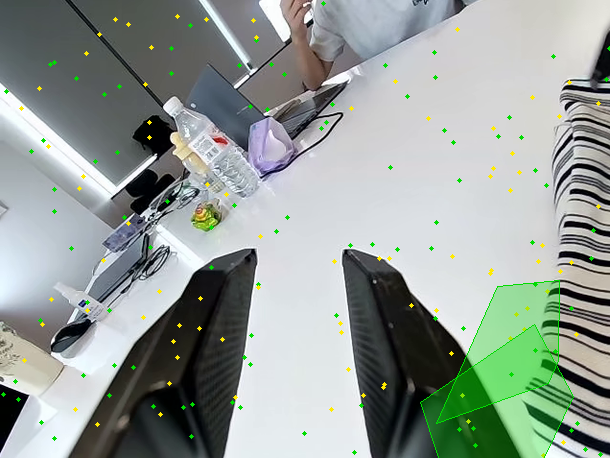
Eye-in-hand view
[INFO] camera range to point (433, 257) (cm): 21.5
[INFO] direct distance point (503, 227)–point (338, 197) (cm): 21.6
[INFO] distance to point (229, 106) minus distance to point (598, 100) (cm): 53.0
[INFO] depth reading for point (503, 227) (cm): 19.7
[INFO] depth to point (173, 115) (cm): 55.0
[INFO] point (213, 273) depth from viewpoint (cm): 7.5
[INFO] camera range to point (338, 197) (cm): 38.8
